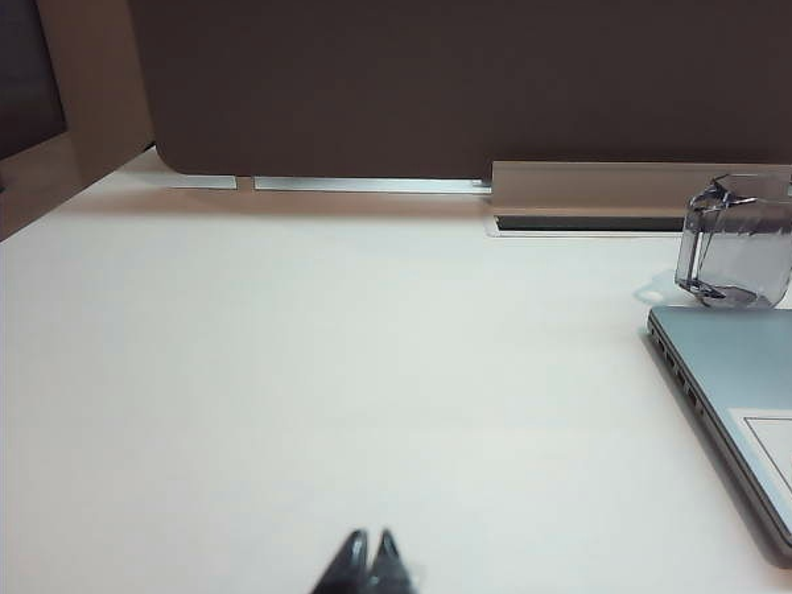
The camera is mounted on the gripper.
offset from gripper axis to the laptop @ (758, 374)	220 millimeters to the right; 146 millimeters down
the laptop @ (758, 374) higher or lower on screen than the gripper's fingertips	higher
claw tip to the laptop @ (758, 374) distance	372 millimeters
